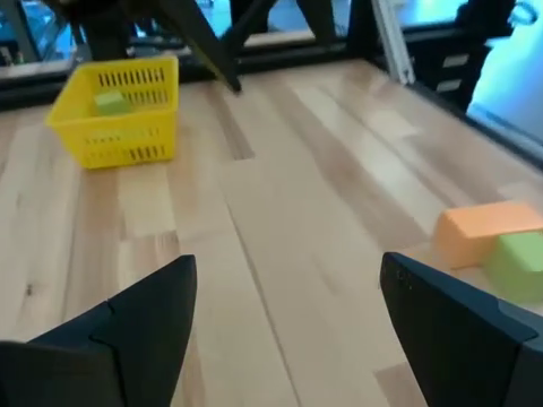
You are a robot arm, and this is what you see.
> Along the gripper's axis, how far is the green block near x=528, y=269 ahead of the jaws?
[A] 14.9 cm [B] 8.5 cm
B
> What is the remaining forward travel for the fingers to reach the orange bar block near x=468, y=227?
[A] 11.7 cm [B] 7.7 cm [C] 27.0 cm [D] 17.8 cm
A
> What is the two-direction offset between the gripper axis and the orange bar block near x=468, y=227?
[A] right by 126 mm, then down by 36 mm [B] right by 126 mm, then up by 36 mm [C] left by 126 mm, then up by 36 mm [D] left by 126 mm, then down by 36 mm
A
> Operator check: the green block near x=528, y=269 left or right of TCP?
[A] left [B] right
B
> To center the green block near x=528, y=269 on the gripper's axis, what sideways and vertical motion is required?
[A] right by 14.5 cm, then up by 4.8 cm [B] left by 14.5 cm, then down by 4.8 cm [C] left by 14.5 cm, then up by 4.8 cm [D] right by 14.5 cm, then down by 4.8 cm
D
